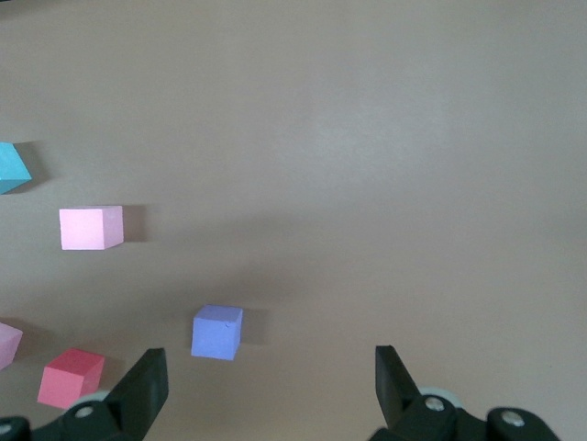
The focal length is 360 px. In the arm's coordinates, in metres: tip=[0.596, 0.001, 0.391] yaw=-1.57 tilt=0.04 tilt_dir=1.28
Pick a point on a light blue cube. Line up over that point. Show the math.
Light blue cube: at (216, 323)
Spot straight below the gripper: (297, 234)
Gap right in the picture ~ -0.115 m
Gap up in the picture ~ -0.122 m
Picture right, in the arm's axes = (cos(yaw), sin(yaw)) = (cos(-1.57), sin(-1.57)) = (0.001, -1.000)
Picture up, in the arm's axes = (-sin(yaw), cos(yaw)) = (1.000, 0.001)
Move = gap right * picture right + gap up * picture up = -0.115 * (0.001, -1.000) + (-0.122) * (1.000, 0.001) = (-0.122, 0.115) m
New position = tip + move = (0.596, 0.001) + (-0.122, 0.115) = (0.474, 0.116) m
Length of the move = sqrt((-0.122)**2 + 0.115**2) = 0.168 m
Lined up already (within 0.02 m)? 0.168 >= 0.02, so no
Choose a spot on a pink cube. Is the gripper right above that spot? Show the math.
Pink cube: at (88, 227)
Spot straight below the gripper: (297, 234)
Gap right in the picture ~ -0.294 m
Gap up in the picture ~ 0.019 m
Picture right, in the arm's axes = (cos(yaw), sin(yaw)) = (cos(-1.57), sin(-1.57)) = (0.001, -1.000)
Picture up, in the arm's axes = (-sin(yaw), cos(yaw)) = (1.000, 0.001)
Move = gap right * picture right + gap up * picture up = -0.294 * (0.001, -1.000) + 0.019 * (1.000, 0.001) = (0.019, 0.294) m
New position = tip + move = (0.596, 0.001) + (0.019, 0.294) = (0.615, 0.295) m
Length of the move = sqrt(0.019**2 + 0.294**2) = 0.295 m
Lined up (within 0.02 m)? 0.295 >= 0.02, so no
